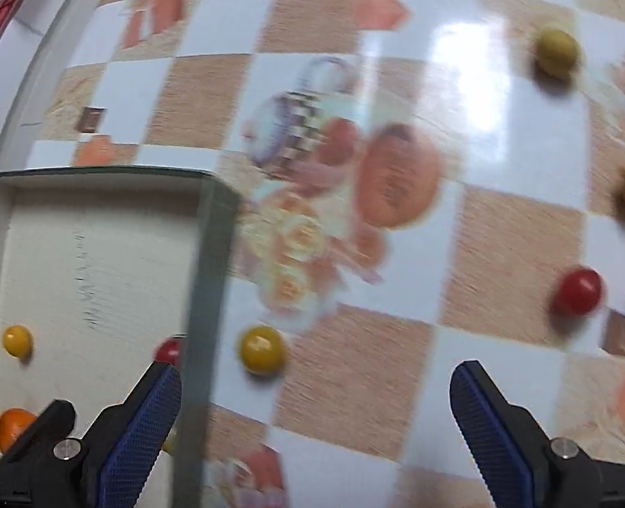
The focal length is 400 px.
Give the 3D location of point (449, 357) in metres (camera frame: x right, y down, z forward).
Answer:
(0.061, 0.045, 0.165)

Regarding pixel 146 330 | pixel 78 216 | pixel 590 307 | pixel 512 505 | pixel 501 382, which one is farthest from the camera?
pixel 78 216

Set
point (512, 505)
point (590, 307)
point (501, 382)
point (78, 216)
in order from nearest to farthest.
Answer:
point (512, 505), point (590, 307), point (501, 382), point (78, 216)

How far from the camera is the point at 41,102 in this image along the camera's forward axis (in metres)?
1.133

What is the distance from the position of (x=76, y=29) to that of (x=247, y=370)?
1.591 meters

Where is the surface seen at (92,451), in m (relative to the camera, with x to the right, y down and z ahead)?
(-0.047, 0.042, 0.068)

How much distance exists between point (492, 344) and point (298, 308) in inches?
3.58

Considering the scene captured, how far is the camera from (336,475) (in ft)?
0.555

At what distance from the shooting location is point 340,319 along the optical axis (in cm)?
18.1

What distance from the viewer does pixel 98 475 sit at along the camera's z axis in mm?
62

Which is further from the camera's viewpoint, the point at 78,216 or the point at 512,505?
the point at 78,216

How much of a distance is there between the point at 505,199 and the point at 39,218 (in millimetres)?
293

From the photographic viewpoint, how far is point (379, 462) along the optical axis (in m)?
0.165

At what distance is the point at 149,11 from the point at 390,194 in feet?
0.791

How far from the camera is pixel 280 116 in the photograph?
20.6 centimetres

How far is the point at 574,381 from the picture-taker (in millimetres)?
146

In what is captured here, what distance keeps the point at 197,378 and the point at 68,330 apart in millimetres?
109

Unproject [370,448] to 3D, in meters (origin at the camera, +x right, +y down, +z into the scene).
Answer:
(0.027, 0.090, 0.167)

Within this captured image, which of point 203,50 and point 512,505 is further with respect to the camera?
point 203,50

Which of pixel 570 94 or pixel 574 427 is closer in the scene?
pixel 574 427

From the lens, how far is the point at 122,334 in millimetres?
206

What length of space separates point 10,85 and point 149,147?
1.423 meters

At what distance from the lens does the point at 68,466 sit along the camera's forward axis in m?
0.062
